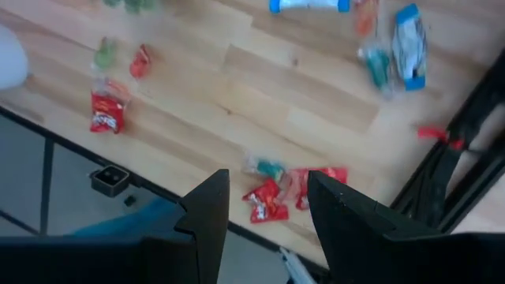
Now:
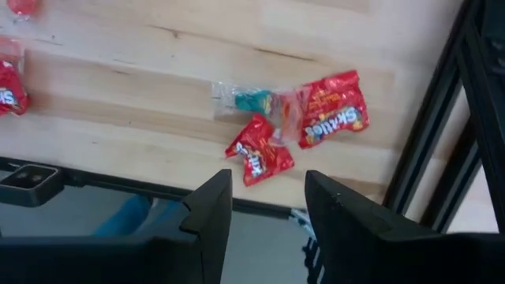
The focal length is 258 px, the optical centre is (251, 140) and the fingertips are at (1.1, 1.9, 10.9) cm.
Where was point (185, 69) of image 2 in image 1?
[230, 135]
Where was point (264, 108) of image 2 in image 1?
[276, 177]
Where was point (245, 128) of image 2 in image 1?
[260, 185]
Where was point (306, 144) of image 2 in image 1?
[300, 207]
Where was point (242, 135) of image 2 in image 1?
[257, 189]
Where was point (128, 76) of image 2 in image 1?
[190, 129]
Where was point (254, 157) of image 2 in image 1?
[261, 206]
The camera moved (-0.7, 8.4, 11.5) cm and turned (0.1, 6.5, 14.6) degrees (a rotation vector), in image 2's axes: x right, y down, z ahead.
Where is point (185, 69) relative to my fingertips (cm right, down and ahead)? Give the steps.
Match in image 1: (230, 135)
Lens distortion: small
Corrected for the turn = (230, 135) rotated by (-0.1, -6.5, -14.6) degrees = (200, 145)
Disparity in y = 145 - 69 = 76 px
Pixels from centre = 145 - 140 = 5 px
Depth = (focal length * move down - pixels from centre * move ahead) / disparity = (258 * 8.4 - 5 * 11.5) / 76 = (2167.2 - 57.5) / 76 = 2109.7 / 76 = 27.8 cm
Right of the camera = (x - centre x) * depth / focal length = (185 - 251) * 27.8 / 258 = -7.1 cm
Down from the camera = (y - centre y) * depth / focal length = (69 - 140) * 27.8 / 258 = -7.7 cm
From the fingertips = (right, down, depth) - fingertips = (-7.1, -7.7, 27.8) - (1.1, 1.9, 10.9) = (-8.2, -9.6, 16.9) cm
Between the fingers? no
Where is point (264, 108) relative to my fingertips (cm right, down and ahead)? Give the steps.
Match in image 1: (276, 177)
Lens distortion: small
Corrected for the turn = (276, 177) rotated by (-0.1, -6.5, -14.6) degrees = (255, 173)
Disparity in y = 173 - 108 = 65 px
Pixels from centre = 173 - 140 = 33 px
Depth = (focal length * move down - pixels from centre * move ahead) / disparity = (258 * 8.4 - 33 * 11.5) / 65 = (2167.2 - 379.5) / 65 = 1787.7 / 65 = 27.5 cm
Right of the camera = (x - centre x) * depth / focal length = (264 - 251) * 27.5 / 258 = 1.4 cm
Down from the camera = (y - centre y) * depth / focal length = (108 - 140) * 27.5 / 258 = -3.4 cm
From the fingertips = (right, down, depth) - fingertips = (1.4, -3.4, 27.5) - (1.1, 1.9, 10.9) = (0.3, -5.3, 16.6) cm
Between the fingers? no
